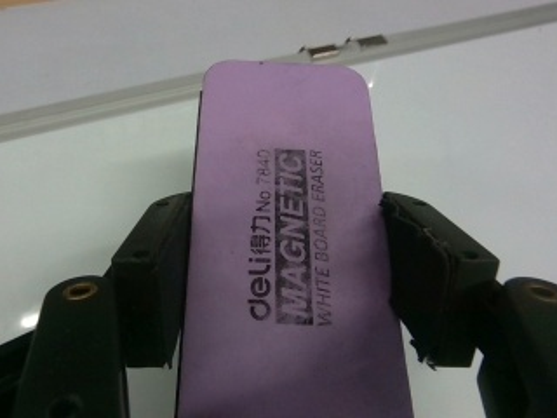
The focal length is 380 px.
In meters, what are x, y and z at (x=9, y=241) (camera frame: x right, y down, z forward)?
(-0.116, 0.014, 0.153)

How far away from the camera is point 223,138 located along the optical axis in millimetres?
96

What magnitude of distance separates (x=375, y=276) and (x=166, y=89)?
6.54 inches

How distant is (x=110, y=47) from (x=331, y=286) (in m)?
0.220

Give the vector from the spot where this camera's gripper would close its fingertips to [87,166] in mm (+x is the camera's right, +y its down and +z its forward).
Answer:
(-93, -28, 62)

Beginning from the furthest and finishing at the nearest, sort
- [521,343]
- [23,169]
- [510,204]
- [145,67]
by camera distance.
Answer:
[145,67] → [510,204] → [23,169] → [521,343]

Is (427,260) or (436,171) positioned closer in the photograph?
(427,260)

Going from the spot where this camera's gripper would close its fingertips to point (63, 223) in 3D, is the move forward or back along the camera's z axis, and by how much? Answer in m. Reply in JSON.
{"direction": "forward", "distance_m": 0.047}

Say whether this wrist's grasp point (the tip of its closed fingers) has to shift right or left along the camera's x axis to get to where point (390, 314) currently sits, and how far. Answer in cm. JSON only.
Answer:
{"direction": "right", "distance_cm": 2.3}

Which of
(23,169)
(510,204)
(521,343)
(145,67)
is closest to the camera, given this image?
(521,343)

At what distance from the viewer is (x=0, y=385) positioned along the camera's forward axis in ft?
0.187

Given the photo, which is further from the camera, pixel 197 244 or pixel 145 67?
pixel 145 67

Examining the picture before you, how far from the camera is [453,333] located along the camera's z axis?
71 millimetres

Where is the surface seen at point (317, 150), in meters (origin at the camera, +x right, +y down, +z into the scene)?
(0.010, -0.015, 0.098)

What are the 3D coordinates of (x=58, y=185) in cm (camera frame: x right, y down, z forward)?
(-10.3, -1.1, 16.9)

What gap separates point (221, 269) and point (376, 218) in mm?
39

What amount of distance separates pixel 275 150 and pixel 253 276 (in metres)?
0.033

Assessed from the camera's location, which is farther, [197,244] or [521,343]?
[197,244]

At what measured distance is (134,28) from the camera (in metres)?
0.240

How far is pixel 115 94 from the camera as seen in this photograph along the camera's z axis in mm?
199

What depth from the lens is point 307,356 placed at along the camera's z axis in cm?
7.7

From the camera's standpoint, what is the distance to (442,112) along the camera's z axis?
0.219 m

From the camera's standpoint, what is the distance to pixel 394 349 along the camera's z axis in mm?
81

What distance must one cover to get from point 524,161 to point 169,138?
18.6 cm

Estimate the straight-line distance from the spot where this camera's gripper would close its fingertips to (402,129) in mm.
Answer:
126

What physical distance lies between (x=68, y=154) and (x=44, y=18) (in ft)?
0.419

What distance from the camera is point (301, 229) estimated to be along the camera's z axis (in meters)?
0.088
